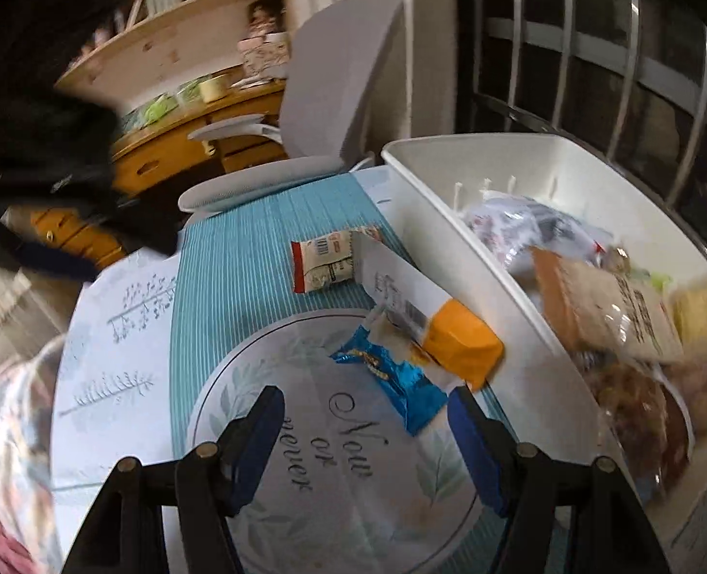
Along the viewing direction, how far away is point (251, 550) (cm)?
about 11.8 centimeters

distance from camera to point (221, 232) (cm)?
about 32.6 centimeters

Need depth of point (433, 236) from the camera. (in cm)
about 19.3 centimeters

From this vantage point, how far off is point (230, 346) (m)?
about 0.219 meters

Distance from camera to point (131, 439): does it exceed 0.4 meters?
no

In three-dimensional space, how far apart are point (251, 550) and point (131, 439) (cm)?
about 13.5 centimeters

